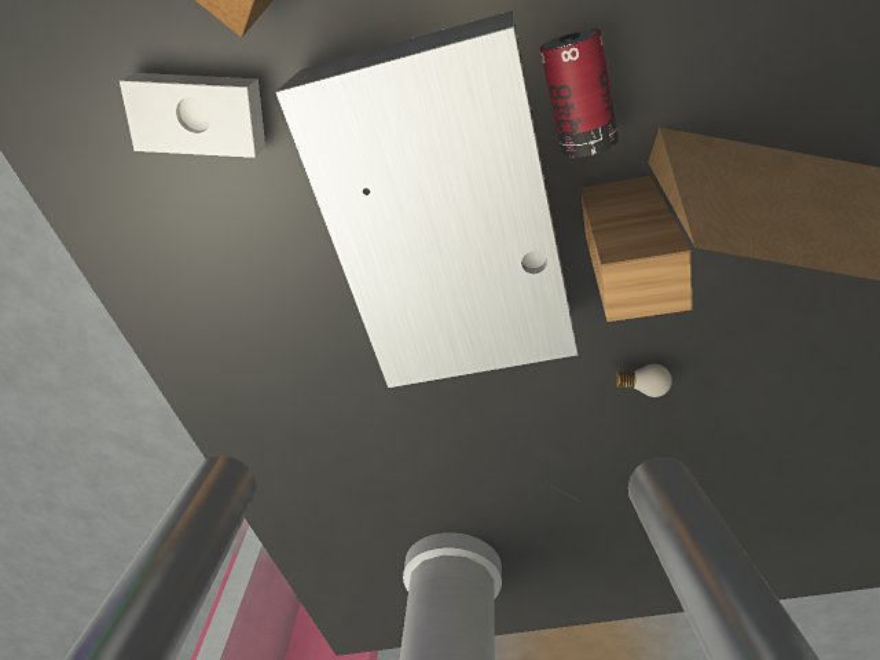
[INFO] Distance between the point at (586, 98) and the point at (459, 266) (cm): 11.6
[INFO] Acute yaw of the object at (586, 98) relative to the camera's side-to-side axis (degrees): 73
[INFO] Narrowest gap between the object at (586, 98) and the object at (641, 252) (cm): 3.0
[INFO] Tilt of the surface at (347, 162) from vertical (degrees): 90
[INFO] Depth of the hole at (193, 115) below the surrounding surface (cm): 0.5
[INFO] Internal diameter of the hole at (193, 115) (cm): 2.1
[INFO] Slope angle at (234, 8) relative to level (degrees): 40
